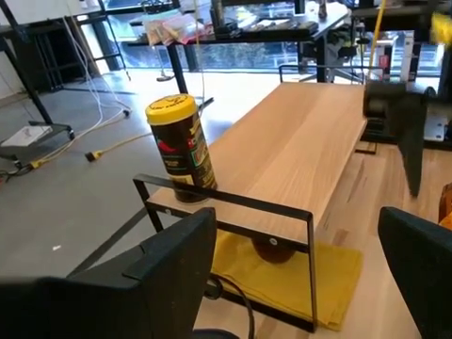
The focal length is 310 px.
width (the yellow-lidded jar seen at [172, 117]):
5 cm
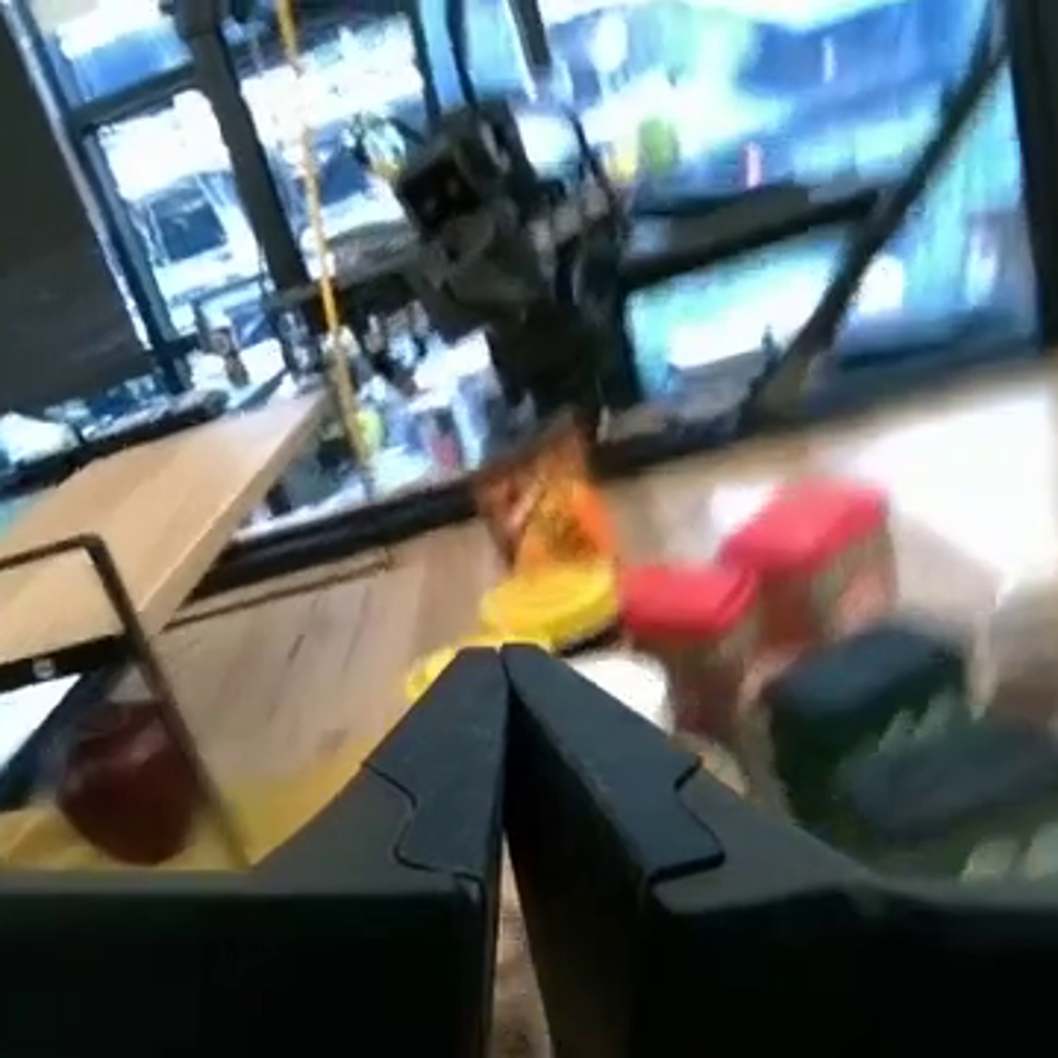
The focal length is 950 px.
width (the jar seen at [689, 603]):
4 cm
